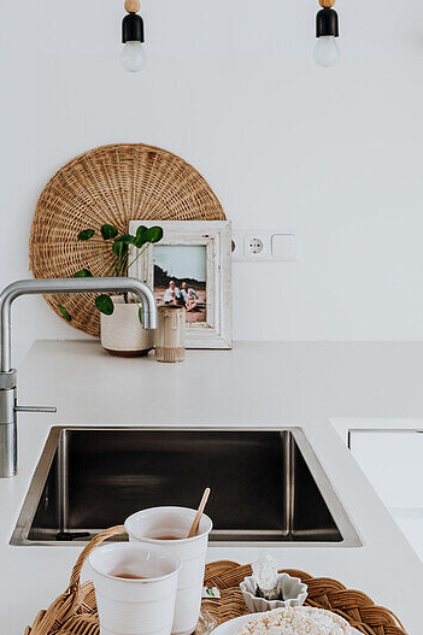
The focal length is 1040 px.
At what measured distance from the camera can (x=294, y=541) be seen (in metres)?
1.30

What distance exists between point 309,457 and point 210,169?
110 cm

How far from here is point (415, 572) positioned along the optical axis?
120cm

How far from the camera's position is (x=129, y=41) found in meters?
2.22

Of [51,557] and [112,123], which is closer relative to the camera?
[51,557]

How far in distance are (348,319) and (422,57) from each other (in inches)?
26.1

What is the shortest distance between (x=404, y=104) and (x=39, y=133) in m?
0.89

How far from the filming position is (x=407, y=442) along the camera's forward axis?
6.13ft

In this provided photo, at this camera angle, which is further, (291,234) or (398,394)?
(291,234)

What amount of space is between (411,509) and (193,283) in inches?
33.7

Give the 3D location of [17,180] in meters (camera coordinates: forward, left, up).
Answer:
(2.55, 0.48, 0.34)

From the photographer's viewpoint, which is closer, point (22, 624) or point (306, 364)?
point (22, 624)

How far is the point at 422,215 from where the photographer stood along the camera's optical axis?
2.59 meters

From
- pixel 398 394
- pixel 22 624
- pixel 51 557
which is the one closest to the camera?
pixel 22 624

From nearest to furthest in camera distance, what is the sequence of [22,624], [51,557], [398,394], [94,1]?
[22,624] → [51,557] → [398,394] → [94,1]

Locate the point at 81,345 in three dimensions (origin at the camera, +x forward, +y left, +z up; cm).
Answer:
(259, 32, -7)

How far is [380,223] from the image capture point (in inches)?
102

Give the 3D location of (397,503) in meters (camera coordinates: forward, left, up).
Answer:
(1.89, -0.33, -0.33)

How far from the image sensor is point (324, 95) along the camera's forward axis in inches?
100

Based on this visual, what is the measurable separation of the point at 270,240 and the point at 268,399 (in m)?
0.68

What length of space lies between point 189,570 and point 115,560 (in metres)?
0.10

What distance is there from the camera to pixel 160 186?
2.55 m

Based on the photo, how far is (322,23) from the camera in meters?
2.23
